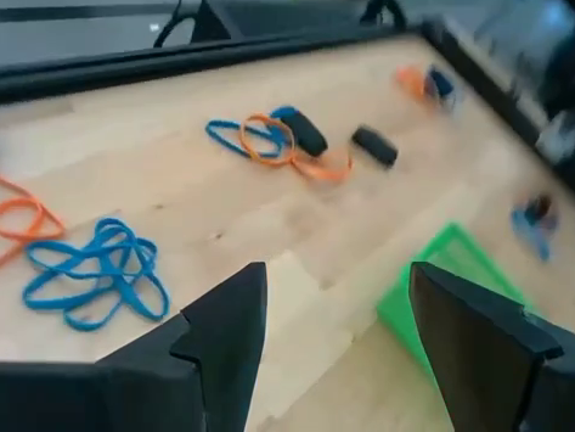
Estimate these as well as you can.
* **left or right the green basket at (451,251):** right
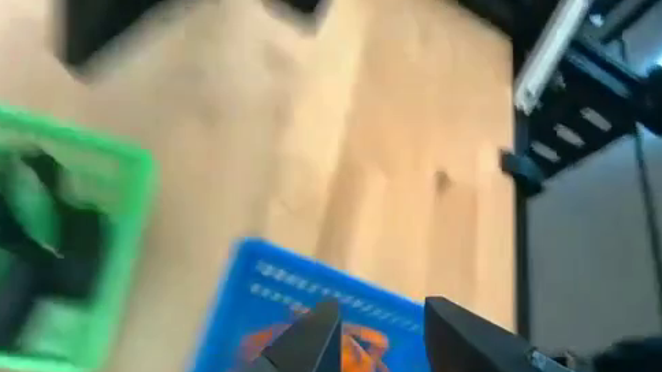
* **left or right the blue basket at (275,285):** left
